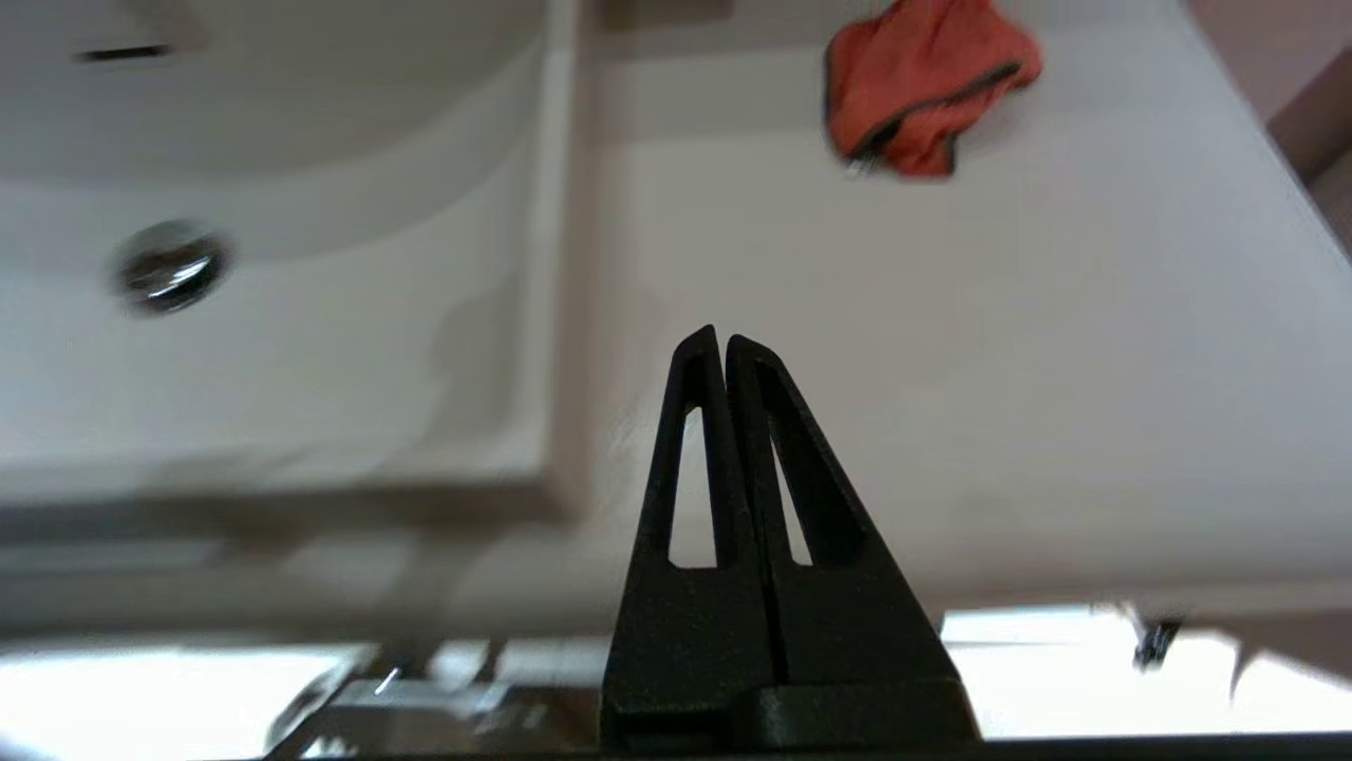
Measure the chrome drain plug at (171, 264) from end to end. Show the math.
Physical size ~ 7.3 cm
Edge pixels: (119, 290), (222, 239)
Size in the image = sqrt((222 - 119)**2 + (290 - 239)**2) = 115 px
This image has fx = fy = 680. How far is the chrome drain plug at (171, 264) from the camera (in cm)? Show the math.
Depth = focal length * physical size / size in the image = 680 * 7.3 / 115 = 43.2 cm
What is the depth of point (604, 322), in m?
0.345
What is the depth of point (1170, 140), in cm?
37.6
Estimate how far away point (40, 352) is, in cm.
43.4
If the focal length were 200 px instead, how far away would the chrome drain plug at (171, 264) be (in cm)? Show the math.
Depth = focal length * physical size / size in the image = 200 * 7.3 / 115 = 12.7 cm
